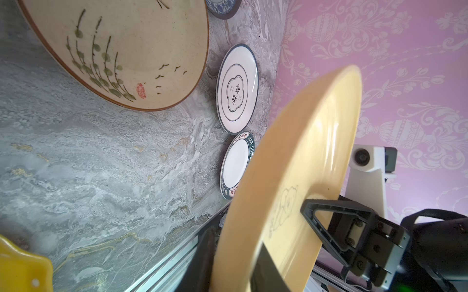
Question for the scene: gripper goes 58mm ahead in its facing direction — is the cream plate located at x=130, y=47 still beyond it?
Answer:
yes
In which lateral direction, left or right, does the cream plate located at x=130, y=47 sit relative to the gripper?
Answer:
left
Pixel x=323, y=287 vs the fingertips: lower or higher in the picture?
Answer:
lower
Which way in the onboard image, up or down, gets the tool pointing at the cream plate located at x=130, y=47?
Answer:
up
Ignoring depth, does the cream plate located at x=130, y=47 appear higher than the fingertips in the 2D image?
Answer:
yes
